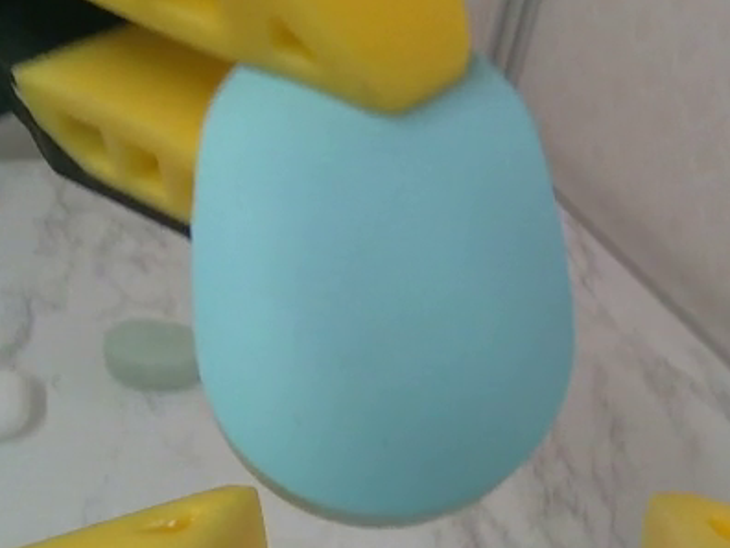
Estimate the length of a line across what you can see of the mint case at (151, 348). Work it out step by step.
Physical size ~ 4.6 cm
Endpoints: (151, 320), (151, 390)
Size in the image = 390 - 320 = 70 px
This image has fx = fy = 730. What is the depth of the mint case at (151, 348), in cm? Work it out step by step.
Distance = focal length * physical size / size in the image = 730 * 4.6 / 70 = 48.0 cm
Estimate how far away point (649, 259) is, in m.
0.71
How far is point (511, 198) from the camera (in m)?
0.09
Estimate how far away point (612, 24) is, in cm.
72.8
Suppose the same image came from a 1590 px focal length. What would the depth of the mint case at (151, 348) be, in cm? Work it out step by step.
Distance = focal length * physical size / size in the image = 1590 * 4.6 / 70 = 104.5 cm
